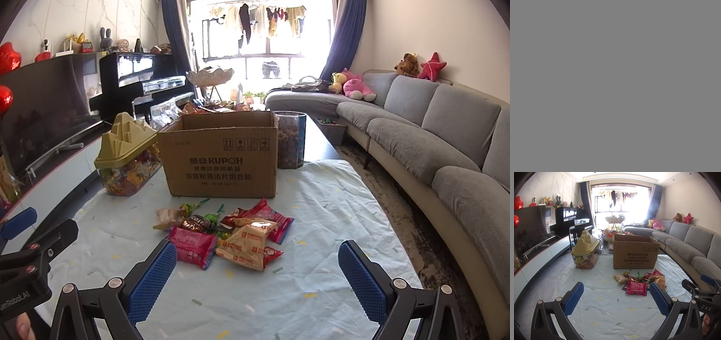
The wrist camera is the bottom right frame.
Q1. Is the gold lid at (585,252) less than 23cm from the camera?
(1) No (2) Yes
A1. (1) No

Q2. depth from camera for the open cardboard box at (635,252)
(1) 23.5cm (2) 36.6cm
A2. (2) 36.6cm

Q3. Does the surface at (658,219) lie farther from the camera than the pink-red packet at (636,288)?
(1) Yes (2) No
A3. (1) Yes

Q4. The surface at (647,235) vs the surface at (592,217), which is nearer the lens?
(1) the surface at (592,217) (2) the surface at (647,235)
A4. (2) the surface at (647,235)

